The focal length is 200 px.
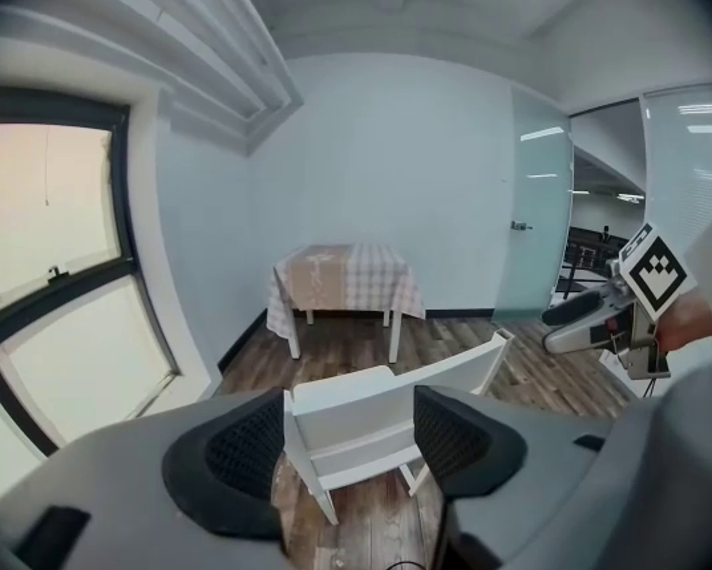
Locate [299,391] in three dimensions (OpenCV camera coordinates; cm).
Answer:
(-21.1, 39.7, 68.2)

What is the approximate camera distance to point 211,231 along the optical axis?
3.785 feet

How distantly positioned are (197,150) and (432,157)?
1.741m

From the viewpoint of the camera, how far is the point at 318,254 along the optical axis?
1324 mm

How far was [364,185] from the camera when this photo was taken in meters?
1.593

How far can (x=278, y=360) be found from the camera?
1396 millimetres

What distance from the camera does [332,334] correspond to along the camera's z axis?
174.5 centimetres

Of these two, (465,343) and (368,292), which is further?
(465,343)

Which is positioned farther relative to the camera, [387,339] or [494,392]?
[387,339]

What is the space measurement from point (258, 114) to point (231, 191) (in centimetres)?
78.8

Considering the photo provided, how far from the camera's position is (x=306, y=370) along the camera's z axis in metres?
1.324

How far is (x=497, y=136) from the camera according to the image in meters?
1.396

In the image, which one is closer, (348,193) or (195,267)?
(195,267)

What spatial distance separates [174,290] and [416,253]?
178.6 cm

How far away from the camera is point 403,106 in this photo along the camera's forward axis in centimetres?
135.8

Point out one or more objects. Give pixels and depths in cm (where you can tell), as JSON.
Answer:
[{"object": "table", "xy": [344, 275], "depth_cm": 114.4}, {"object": "frosted glass door", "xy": [538, 202]}, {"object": "corner post", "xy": [298, 448]}]

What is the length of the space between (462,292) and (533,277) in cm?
81.7

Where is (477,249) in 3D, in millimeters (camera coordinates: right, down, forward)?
(1166, -351, 1759)
